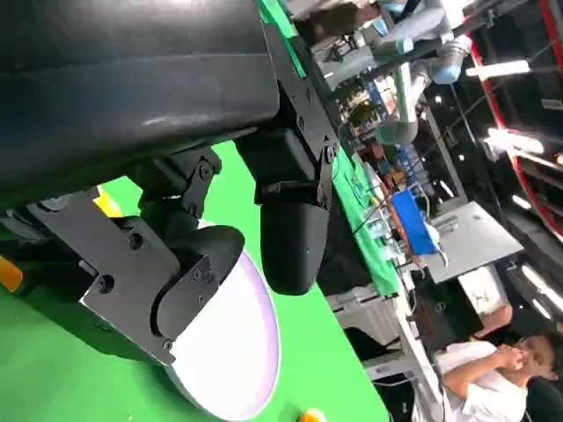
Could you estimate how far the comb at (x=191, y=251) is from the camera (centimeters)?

Not visible

Which of the spot at (x=362, y=297) and the spot at (x=513, y=18) is at the front, depth-wise?

spot at (x=362, y=297)

Where in the image do you see a plate, and how far from the camera (in centimeters)?

(x=238, y=352), 36cm

Depth to the spot at (x=550, y=107), please. Use centimeters.

435

